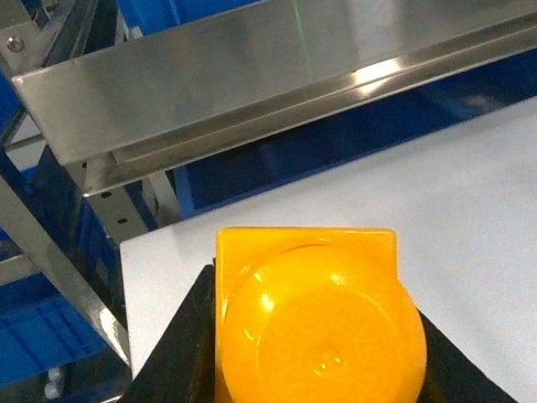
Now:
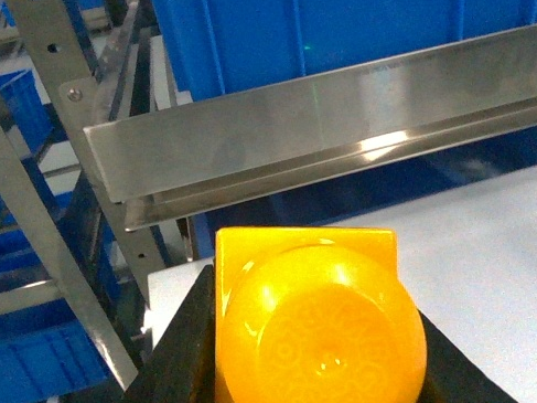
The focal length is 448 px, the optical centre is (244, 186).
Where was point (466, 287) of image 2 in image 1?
[478, 233]
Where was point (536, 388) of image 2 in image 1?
out of view
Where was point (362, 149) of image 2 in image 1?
[352, 83]
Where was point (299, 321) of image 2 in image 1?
moved
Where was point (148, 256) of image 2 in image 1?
[129, 221]
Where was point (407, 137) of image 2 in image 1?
[404, 65]
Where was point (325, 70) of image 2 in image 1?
out of view
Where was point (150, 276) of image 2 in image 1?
[122, 244]
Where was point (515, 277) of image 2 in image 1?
[533, 218]
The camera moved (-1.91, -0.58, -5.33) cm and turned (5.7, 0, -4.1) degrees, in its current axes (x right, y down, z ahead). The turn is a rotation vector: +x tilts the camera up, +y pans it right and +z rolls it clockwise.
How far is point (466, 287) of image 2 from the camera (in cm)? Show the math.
Match in image 1: (478, 233)
Lens distortion: small
With the camera's turn undone = (478, 233) rotated by (-5.7, 0, 4.1) degrees = (476, 296)
Parallax in x = 476 − 466 = 10 px
Pixels from centre = 476 − 244 = 232 px
Depth = (focal length × move right − pixels from centre × move ahead) / parallax = (448 × (-1.91) − 232 × (-5.33)) / 10 = (-855.68 − (-1236.56)) / 10 = 380.88 / 10 = 38.1 cm
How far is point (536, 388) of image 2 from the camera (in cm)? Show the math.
Match in image 1: out of view, so can't triangulate
Depth ≈ 32.0 cm
